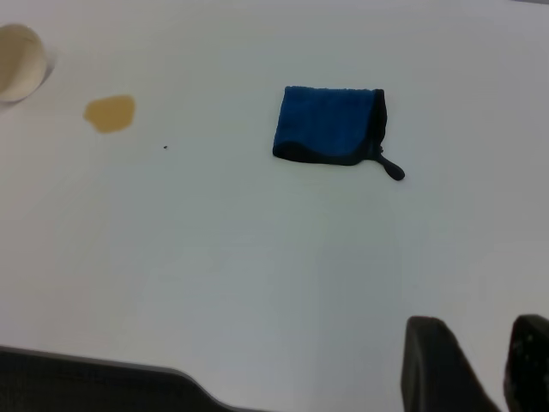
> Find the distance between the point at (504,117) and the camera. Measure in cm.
The depth of the point at (504,117) is 62.3 centimeters.
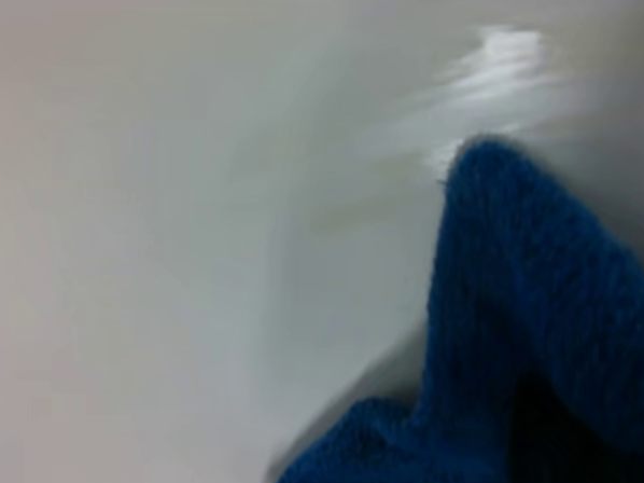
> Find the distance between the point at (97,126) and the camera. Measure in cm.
The depth of the point at (97,126) is 13.4 centimeters.
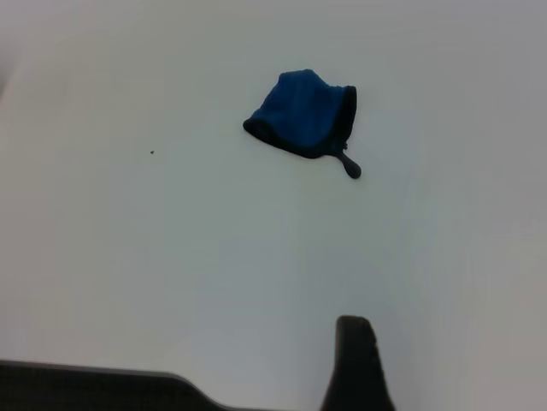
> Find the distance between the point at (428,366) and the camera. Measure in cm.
The depth of the point at (428,366) is 46.4 centimeters.
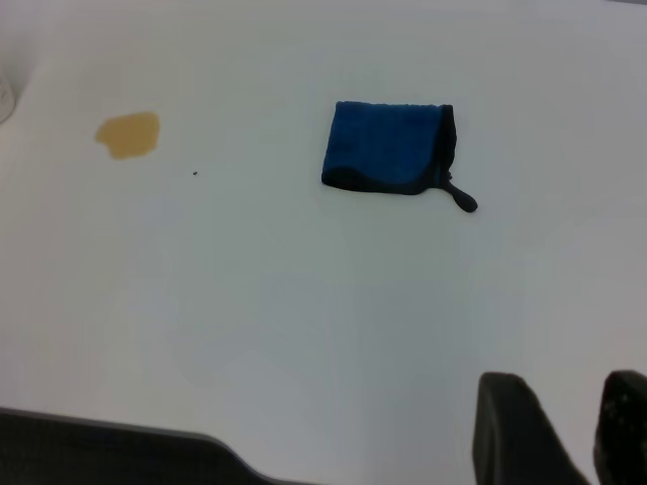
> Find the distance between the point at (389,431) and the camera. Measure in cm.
The depth of the point at (389,431) is 46.7 centimeters.
